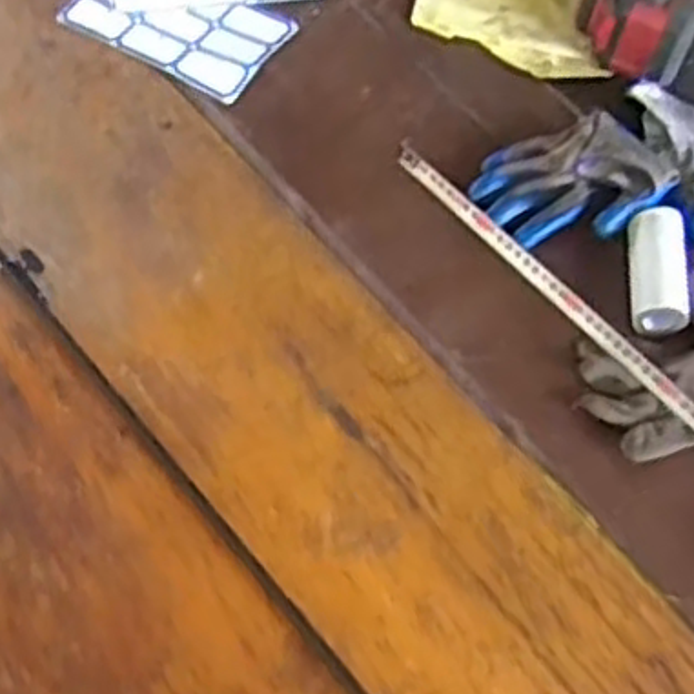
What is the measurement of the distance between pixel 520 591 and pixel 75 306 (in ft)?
1.413

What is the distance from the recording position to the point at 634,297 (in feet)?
2.980

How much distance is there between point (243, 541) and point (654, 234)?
1.402ft

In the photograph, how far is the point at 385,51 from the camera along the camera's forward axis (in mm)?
1048

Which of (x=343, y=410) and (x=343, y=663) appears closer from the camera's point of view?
(x=343, y=663)

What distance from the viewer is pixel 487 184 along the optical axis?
0.945 m

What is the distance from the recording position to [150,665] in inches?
28.18

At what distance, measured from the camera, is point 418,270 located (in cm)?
90.6

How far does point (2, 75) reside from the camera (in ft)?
3.319

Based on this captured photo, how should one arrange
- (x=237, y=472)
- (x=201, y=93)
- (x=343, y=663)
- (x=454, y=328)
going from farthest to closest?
(x=201, y=93) → (x=454, y=328) → (x=237, y=472) → (x=343, y=663)

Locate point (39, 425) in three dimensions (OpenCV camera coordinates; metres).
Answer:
(-0.245, 0.061, 0.809)

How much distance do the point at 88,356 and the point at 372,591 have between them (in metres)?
0.304

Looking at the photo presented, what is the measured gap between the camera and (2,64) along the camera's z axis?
3.343 ft

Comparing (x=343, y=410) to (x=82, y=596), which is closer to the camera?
(x=82, y=596)

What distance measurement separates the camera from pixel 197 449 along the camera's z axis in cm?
81.0

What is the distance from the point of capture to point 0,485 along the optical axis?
779 mm

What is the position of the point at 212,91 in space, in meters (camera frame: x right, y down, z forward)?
(-0.128, -0.231, 1.014)

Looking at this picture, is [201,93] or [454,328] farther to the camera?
[201,93]

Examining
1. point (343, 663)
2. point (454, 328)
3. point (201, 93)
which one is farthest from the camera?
point (201, 93)

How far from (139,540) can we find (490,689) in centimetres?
28.0

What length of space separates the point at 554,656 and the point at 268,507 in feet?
0.768

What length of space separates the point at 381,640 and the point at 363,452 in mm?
150

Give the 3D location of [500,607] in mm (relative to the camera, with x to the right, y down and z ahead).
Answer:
(112, 191, 761)
